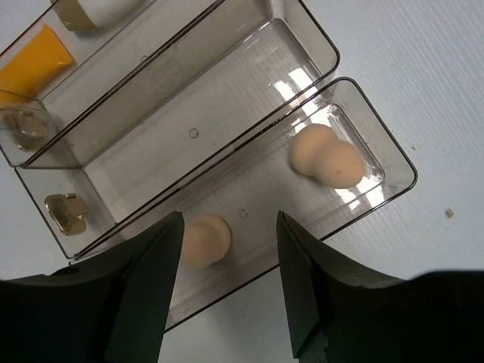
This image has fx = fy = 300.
Would you say the peach egg-shaped sponge at (207, 236) is less than 4 centimetres from the gripper's fingertips? no
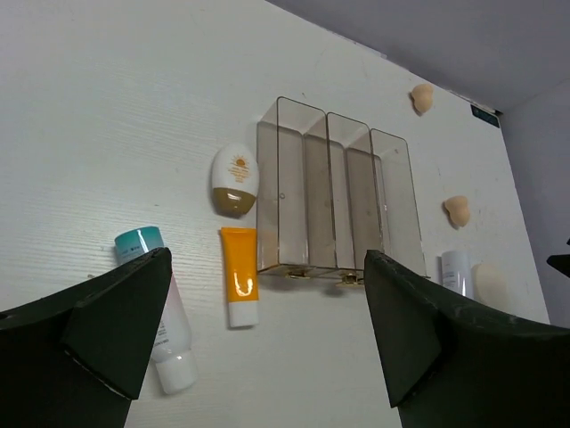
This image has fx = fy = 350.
Would you say the orange tube at (240, 241) is less than 20 centimetres from the gripper's fingertips? no
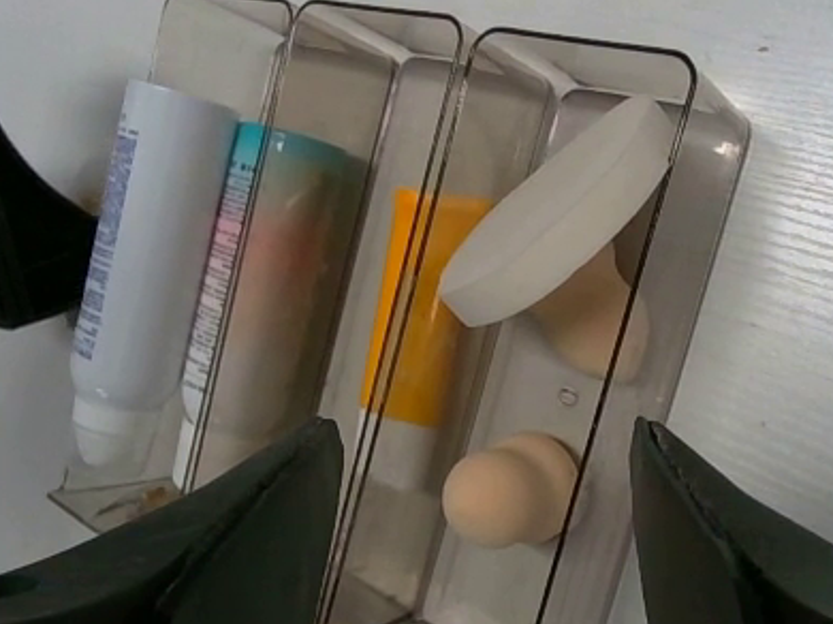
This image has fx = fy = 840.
Would you say the white tube at (174, 137) is less than 13 centimetres from the gripper's fingertips? no
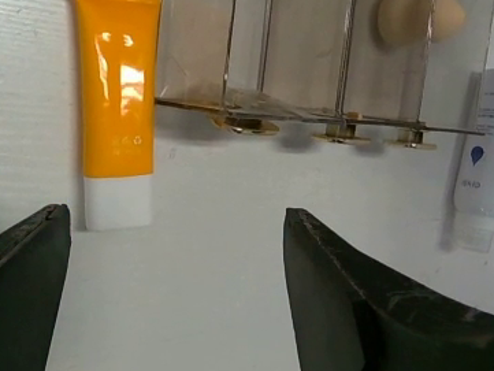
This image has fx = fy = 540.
Would you say the orange tube at (117, 15) is less than 30 centimetres from the gripper's fingertips? yes
